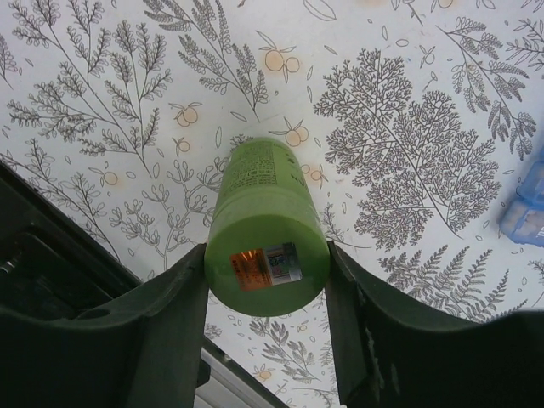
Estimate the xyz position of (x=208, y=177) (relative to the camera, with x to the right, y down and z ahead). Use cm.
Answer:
(-4.2, -2.0, 22.3)

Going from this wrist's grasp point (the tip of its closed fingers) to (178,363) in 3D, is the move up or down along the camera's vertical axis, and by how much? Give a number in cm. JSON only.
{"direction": "down", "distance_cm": 2.5}

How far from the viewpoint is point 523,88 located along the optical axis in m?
0.21

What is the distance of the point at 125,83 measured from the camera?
0.19 metres

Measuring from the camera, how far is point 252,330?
0.939 feet

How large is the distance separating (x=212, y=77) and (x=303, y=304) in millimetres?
138

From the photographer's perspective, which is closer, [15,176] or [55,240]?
[15,176]

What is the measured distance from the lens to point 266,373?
31.2cm

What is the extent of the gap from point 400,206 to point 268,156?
0.12 meters

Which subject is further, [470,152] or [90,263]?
[90,263]

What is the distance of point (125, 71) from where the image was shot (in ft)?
0.63

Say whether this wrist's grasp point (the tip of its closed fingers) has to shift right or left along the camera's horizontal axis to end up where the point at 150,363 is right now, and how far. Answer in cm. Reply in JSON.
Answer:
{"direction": "left", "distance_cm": 2.6}

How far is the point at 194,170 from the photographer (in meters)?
0.22

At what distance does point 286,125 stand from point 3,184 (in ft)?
0.63

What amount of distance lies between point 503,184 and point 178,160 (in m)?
0.23

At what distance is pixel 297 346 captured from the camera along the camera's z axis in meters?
0.30

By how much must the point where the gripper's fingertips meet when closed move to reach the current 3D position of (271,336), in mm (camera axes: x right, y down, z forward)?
(1, 93, 142)

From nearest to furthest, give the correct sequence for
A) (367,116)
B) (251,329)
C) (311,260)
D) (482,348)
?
(482,348) < (311,260) < (367,116) < (251,329)

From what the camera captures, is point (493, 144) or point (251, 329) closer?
point (493, 144)

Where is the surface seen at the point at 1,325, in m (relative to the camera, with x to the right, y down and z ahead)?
(-0.031, 0.014, 0.038)

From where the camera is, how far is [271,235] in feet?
0.40

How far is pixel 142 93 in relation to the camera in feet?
0.65

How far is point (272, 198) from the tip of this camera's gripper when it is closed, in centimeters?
2.9

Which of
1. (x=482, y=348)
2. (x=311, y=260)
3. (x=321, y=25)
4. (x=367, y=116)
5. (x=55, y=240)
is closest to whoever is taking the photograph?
(x=482, y=348)

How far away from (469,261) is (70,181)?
0.30 metres

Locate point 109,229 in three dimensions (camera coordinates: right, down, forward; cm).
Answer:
(-11.6, 1.6, 23.7)

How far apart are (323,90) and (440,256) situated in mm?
160
